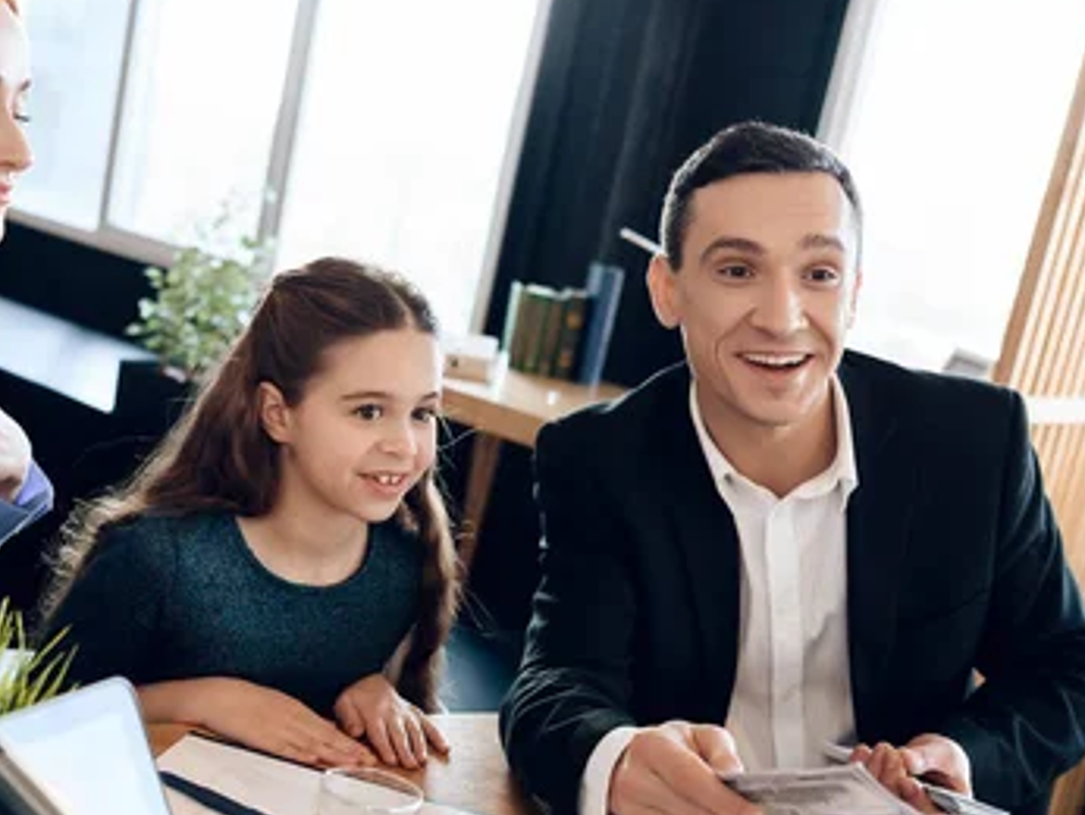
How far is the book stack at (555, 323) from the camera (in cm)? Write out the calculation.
Opposite edges: (594, 262), (594, 384)
True size ~ 29.0 cm
Size in the image = 384 - 262 = 122 px
Focal length ~ 1630 px
Depth = focal length * true size / size in the image = 1630 * 29.0 / 122 = 387.5 cm
